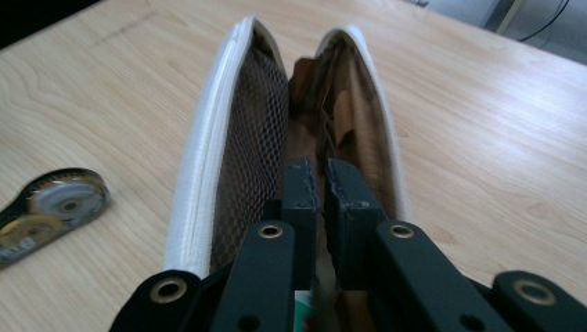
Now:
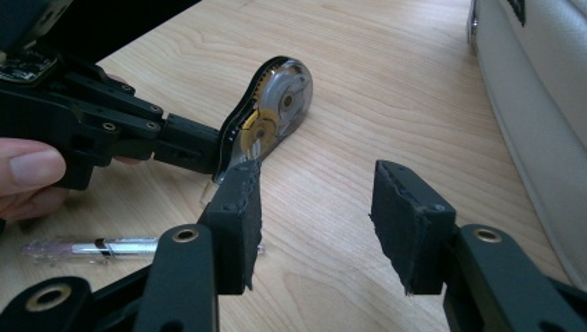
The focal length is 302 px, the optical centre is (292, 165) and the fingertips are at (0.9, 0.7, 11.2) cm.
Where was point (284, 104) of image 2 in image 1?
[65, 209]
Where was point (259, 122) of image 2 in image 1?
[28, 224]
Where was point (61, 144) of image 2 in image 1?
out of view
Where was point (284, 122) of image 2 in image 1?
[72, 218]
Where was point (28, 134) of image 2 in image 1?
out of view
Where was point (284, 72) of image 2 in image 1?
[70, 183]
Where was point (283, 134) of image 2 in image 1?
[69, 228]
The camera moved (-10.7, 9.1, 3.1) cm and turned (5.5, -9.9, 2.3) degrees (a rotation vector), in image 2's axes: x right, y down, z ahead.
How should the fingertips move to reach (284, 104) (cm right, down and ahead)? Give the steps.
Match in image 1: (65, 209)
Lens distortion: small
Corrected for the turn = (65, 209) rotated by (-5.5, 9.9, -2.3) degrees = (137, 240)
Parallax in x = 137 - 284 = -147 px
Pixels from centre = 137 - 292 = -155 px
Depth = (focal length * move right - pixels from centre * move ahead) / parallax = (302 * (-10.7) - (-155) * 3.1) / (-147) = (-3231.4 - (-480.5)) / (-147) = -2750.9 / (-147) = 18.7 cm
Right of the camera = (x - centre x) * depth / focal length = (284 - 292) * 18.7 / 302 = -0.5 cm
Down from the camera = (y - centre y) * depth / focal length = (104 - 165) * 18.7 / 302 = -3.8 cm
From the fingertips = (right, down, depth) - fingertips = (-0.5, -3.8, 18.7) - (0.9, 0.7, 11.2) = (-1.4, -4.5, 7.5) cm
Between the fingers? no
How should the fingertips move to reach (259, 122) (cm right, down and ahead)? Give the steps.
Match in image 1: (28, 224)
Lens distortion: small
Corrected for the turn = (28, 224) rotated by (-5.5, 9.9, -2.3) degrees = (107, 254)
Parallax in x = 107 - 259 = -152 px
Pixels from centre = 107 - 292 = -185 px
Depth = (focal length * move right - pixels from centre * move ahead) / parallax = (302 * (-10.7) - (-185) * 3.1) / (-152) = (-3231.4 - (-573.5)) / (-152) = -2657.9 / (-152) = 17.5 cm
Right of the camera = (x - centre x) * depth / focal length = (259 - 292) * 17.5 / 302 = -1.9 cm
Down from the camera = (y - centre y) * depth / focal length = (122 - 165) * 17.5 / 302 = -2.5 cm
From the fingertips = (right, down, depth) - fingertips = (-1.9, -2.5, 17.5) - (0.9, 0.7, 11.2) = (-2.8, -3.2, 6.3) cm
Between the fingers? no
